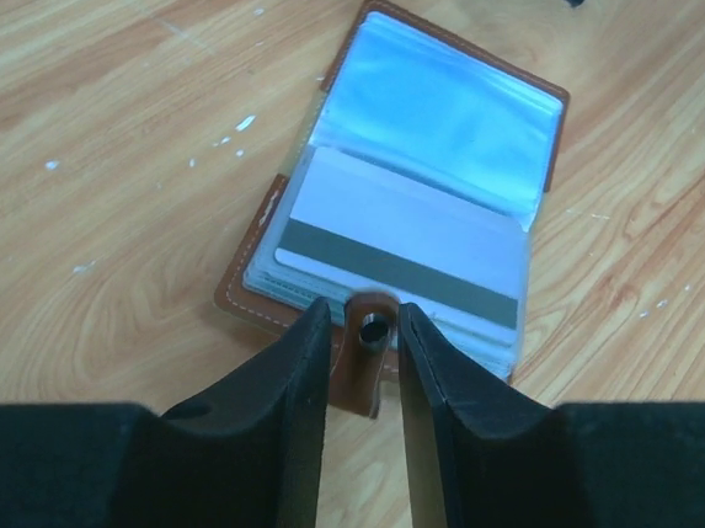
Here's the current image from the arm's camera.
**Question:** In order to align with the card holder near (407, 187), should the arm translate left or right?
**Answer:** right

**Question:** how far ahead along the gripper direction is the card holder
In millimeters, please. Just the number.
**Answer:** 64

